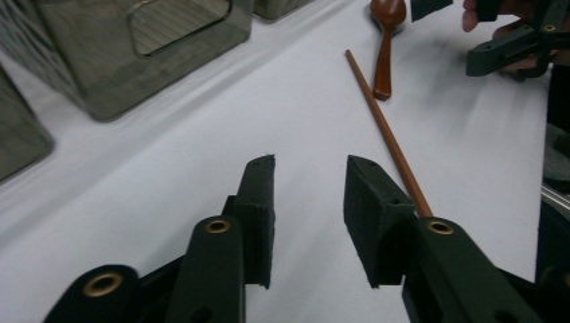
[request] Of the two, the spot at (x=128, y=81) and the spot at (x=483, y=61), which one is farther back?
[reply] The spot at (x=483, y=61).
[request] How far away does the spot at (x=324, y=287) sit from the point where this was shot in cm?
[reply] ~14.7 cm.
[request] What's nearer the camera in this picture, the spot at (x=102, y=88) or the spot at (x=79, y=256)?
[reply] The spot at (x=79, y=256).
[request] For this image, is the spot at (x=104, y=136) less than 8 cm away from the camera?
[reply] No.
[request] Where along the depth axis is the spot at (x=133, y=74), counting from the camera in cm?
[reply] ~17.5 cm.
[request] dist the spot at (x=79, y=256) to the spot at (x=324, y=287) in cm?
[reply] ~11.8 cm.
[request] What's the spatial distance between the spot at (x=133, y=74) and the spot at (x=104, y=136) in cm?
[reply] ~4.2 cm.
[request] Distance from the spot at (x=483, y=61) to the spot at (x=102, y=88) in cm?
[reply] ~24.8 cm.
